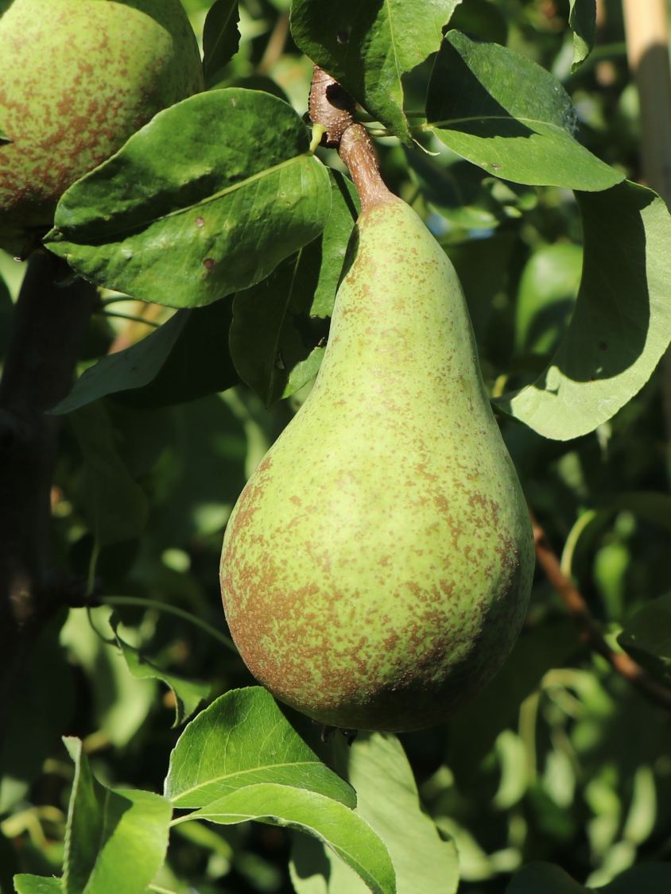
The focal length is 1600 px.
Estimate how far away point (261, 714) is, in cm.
37.3
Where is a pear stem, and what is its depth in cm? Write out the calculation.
Position in the image: (347, 138)
Opposite edges: (315, 65), (379, 203)
Span in pixels = sqrt((379 - 315)^2 + (203 - 65)^2) = 152 px
Physical span ≈ 3.5 cm
Distance = focal length * physical span / span in pixels = 1600 * 3.5 / 152 = 36.8 cm
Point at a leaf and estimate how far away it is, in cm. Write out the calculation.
Position in the image: (198, 200)
Opposite edges: (61, 257), (311, 155)
Span in pixels = sqrt((311 - 61)^2 + (257 - 155)^2) = 270 px
Physical span ≈ 5.6 cm
Distance = focal length * physical span / span in pixels = 1600 * 5.6 / 270 = 33.2 cm
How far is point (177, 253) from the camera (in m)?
0.332
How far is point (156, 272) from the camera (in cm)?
33.0
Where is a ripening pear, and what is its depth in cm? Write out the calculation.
Position in the image: (382, 507)
Opposite edges: (364, 726), (409, 207)
Span in pixels = sqrt((409 - 364)^2 + (726 - 207)^2) = 521 px
Physical span ≈ 10.8 cm
Distance = focal length * physical span / span in pixels = 1600 * 10.8 / 521 = 33.2 cm
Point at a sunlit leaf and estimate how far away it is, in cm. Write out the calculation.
Position in the image: (509, 118)
Opposite edges: (436, 61), (607, 187)
Span in pixels = sqrt((607 - 436)^2 + (187 - 61)^2) = 212 px
Physical span ≈ 5.0 cm
Distance = focal length * physical span / span in pixels = 1600 * 5.0 / 212 = 37.7 cm
